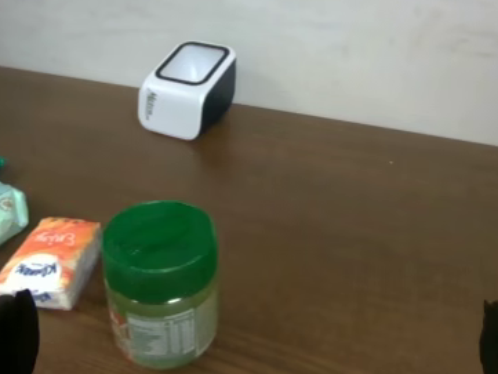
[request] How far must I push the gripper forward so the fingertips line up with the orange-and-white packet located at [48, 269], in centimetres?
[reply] The gripper's remaining advance to be level with the orange-and-white packet located at [48, 269] is 17.7 centimetres.
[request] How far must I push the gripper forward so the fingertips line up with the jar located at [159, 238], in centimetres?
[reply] The gripper's remaining advance to be level with the jar located at [159, 238] is 14.0 centimetres.
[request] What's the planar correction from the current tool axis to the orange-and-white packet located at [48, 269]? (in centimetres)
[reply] To center the orange-and-white packet located at [48, 269] on the tool axis, the gripper moves 14.0 centimetres left and 12.7 centimetres down.
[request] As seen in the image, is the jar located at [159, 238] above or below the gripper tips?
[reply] The jar located at [159, 238] appears above the gripper tips in the image.
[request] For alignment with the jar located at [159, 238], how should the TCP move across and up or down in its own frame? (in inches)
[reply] To center the jar located at [159, 238] on the tool axis, the gripper moves 2.0 inches left and 2.9 inches down.
